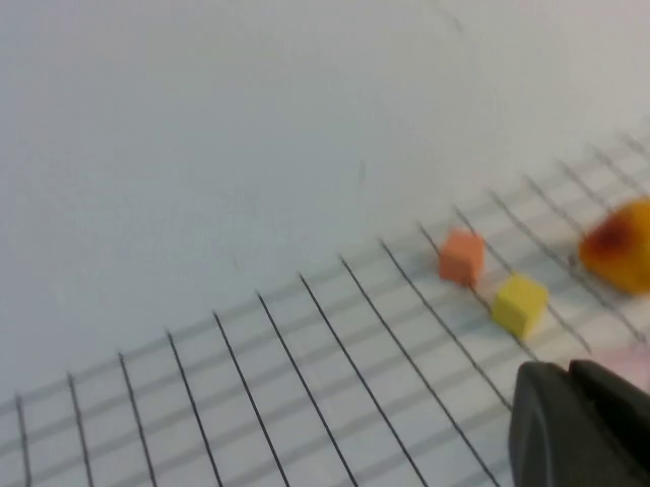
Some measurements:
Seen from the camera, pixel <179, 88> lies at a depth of 47.7 centimetres.
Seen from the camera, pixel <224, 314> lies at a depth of 64.1 centimetres.
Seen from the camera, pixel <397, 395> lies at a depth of 55.9 centimetres.
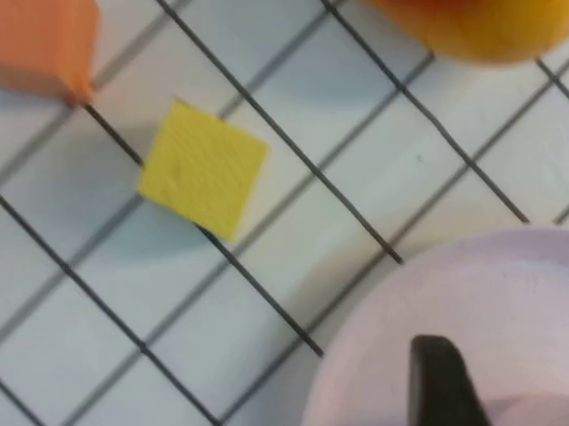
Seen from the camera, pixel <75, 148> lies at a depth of 29.4 centimetres.
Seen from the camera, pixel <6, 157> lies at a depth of 29.1 centimetres.
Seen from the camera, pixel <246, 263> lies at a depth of 29.4 centimetres.
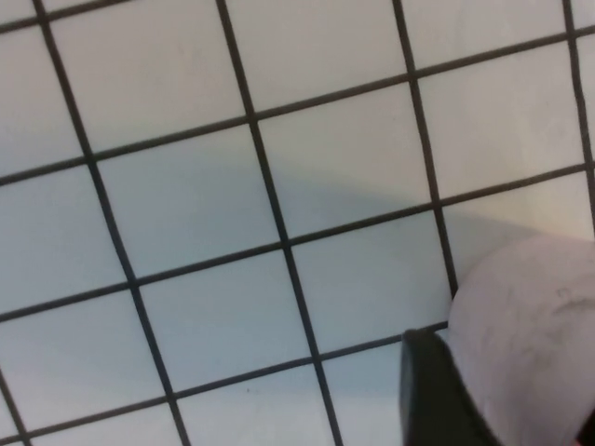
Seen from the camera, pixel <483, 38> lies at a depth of 19.9 centimetres.
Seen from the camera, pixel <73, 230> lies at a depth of 20.2 centimetres.
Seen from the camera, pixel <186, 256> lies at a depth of 20.6 centimetres.
